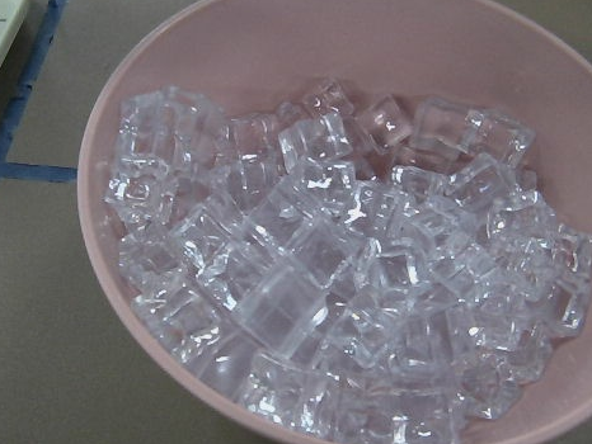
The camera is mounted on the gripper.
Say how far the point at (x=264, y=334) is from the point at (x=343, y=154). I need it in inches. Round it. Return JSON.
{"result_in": 4}
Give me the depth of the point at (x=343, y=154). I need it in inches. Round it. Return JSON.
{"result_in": 10}
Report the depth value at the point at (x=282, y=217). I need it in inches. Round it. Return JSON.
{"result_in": 9}
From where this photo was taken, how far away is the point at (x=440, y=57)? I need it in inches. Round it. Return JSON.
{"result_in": 11}
